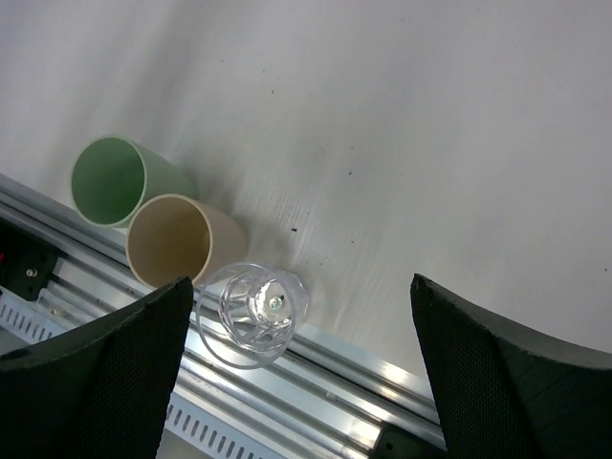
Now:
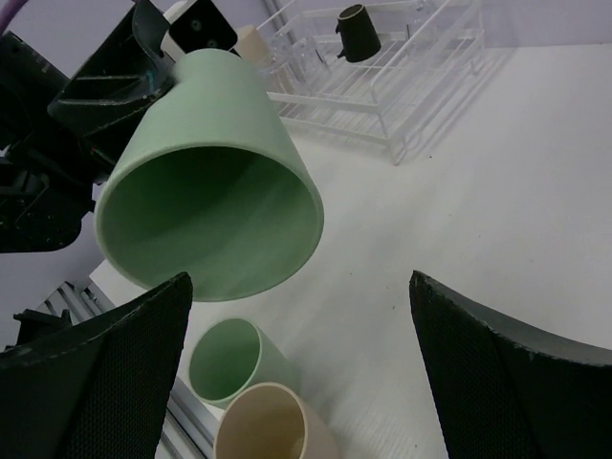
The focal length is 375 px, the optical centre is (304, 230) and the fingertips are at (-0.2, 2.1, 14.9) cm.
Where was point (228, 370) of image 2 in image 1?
[115, 190]
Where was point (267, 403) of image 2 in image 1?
[168, 211]
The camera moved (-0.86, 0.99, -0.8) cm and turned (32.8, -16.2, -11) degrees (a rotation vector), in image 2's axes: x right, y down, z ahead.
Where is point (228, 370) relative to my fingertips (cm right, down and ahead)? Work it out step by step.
In image 1: (115, 190)
Lens distortion: small, but the point shifts too little to triangulate reliably
Estimated depth ≈ 37.2 cm
Right of the camera = (x - centre x) · depth / focal length = (228 - 304) · 37.2 / 375 = -7.5 cm
Down from the camera = (y - centre y) · depth / focal length = (370 - 230) · 37.2 / 375 = 13.9 cm
Offset = (right, down, depth) - fingertips = (-7.5, 13.9, 37.2) - (-0.2, 2.1, 14.9) = (-7.3, 11.8, 22.3) cm
Is that point where the fingertips would close? no
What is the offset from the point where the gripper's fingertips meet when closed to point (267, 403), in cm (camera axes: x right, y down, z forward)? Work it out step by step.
In image 1: (168, 211)
Lens distortion: small, but the point shifts too little to triangulate reliably
Estimated depth ≈ 30.9 cm
Right of the camera = (x - centre x) · depth / focal length = (267 - 304) · 30.9 / 375 = -3.0 cm
Down from the camera = (y - centre y) · depth / focal length = (403 - 230) · 30.9 / 375 = 14.3 cm
Offset = (right, down, depth) - fingertips = (-3.0, 14.3, 30.9) - (-0.2, 2.1, 14.9) = (-2.8, 12.2, 16.0) cm
Is that point where the fingertips would close? no
